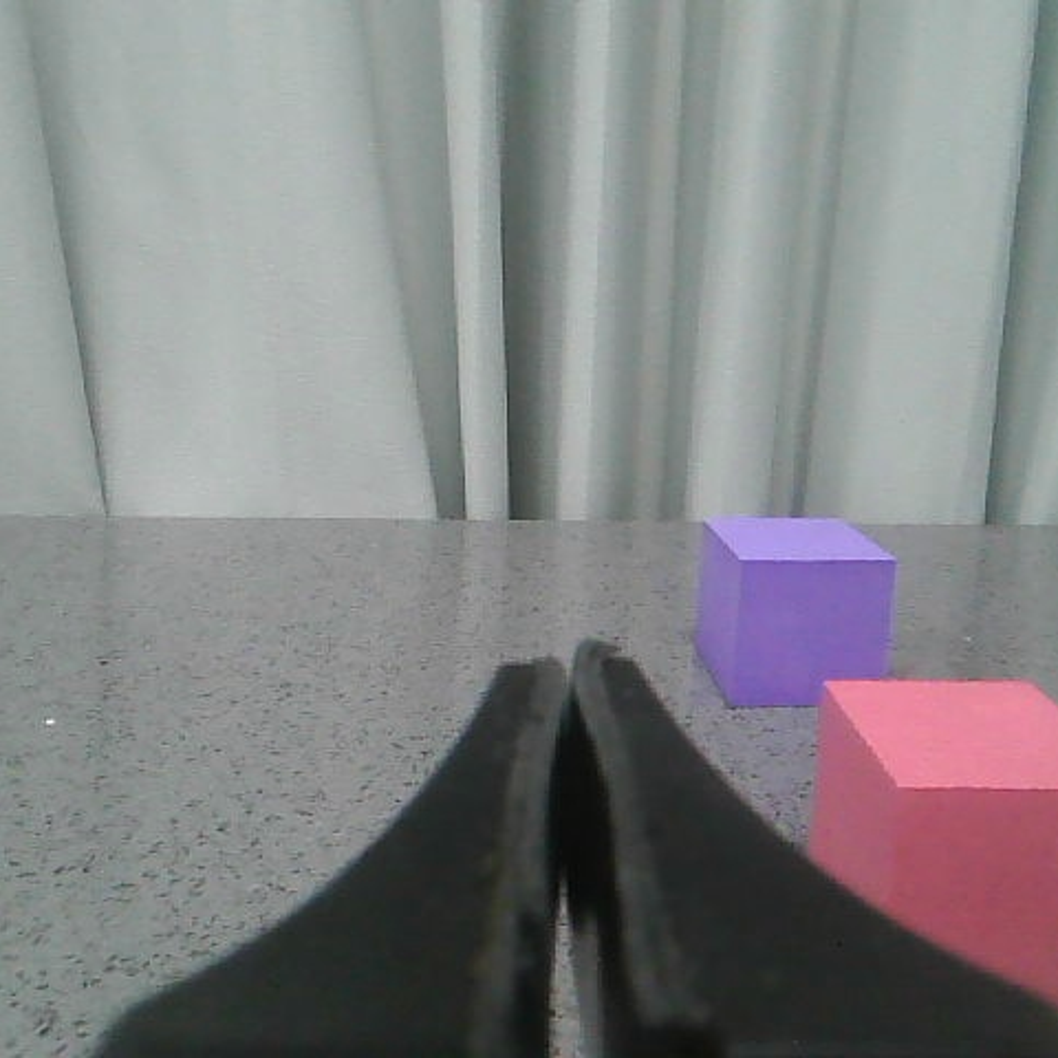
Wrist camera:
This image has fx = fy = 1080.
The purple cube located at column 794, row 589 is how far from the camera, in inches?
16.1 in

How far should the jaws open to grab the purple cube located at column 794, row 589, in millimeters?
80 mm

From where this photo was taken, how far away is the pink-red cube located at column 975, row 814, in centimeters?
24.5 cm

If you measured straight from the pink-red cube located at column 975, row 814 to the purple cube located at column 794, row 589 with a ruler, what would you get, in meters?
0.167 m

